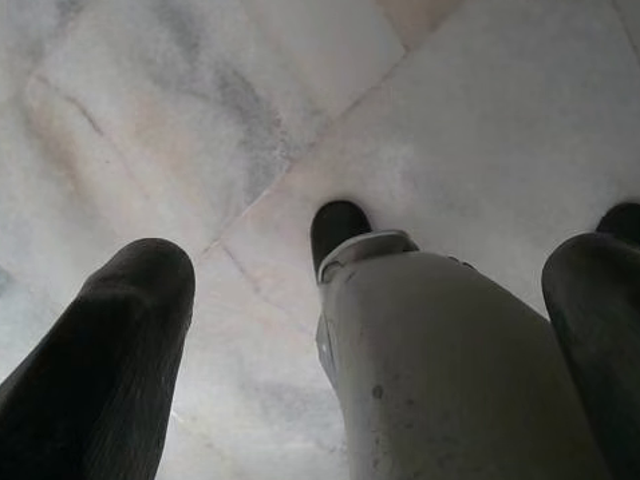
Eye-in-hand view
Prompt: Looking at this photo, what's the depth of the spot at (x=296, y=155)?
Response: 57.9 centimeters

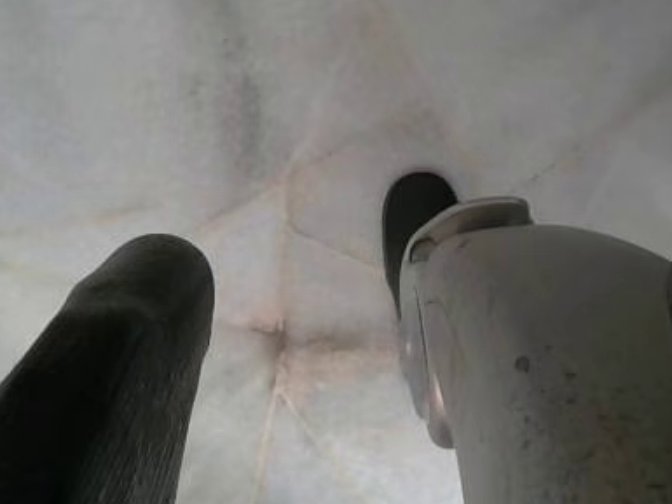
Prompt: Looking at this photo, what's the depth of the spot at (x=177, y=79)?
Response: 59.0 centimeters

